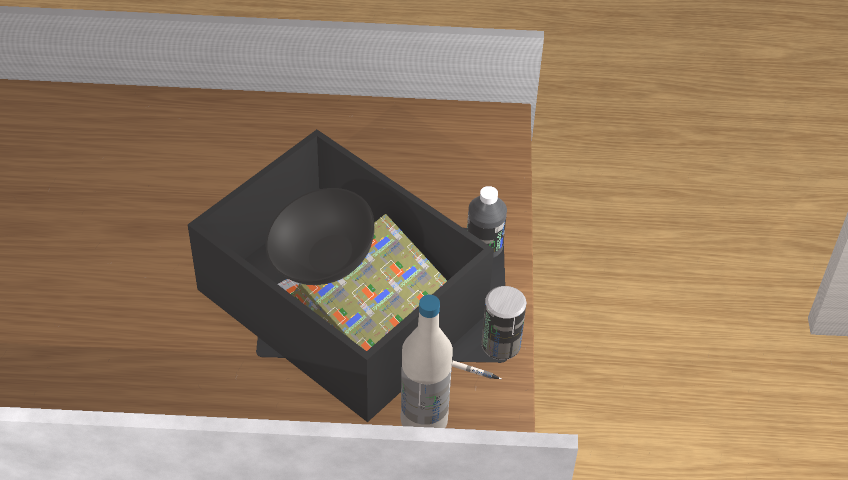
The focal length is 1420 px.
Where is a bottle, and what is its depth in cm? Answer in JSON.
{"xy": [488, 218], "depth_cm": 241.9}
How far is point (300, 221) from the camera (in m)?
2.346
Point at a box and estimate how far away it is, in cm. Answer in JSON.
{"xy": [375, 288], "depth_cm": 233.5}
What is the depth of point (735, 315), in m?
3.271
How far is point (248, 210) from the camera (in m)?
2.401
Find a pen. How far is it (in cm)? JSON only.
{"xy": [474, 370], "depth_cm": 232.6}
